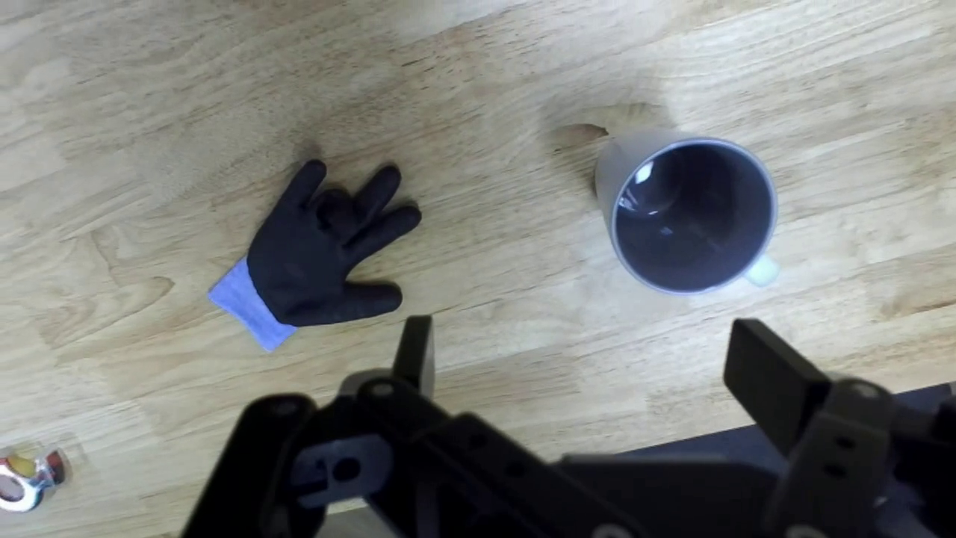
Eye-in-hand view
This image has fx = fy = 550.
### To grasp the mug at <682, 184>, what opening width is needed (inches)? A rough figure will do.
About 3 in.

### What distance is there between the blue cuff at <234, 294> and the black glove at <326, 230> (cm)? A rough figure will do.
About 11 cm.

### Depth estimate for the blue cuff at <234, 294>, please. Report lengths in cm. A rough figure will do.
About 45 cm.

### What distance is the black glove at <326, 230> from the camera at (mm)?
About 417 mm.

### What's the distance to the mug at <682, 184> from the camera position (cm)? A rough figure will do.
About 39 cm.

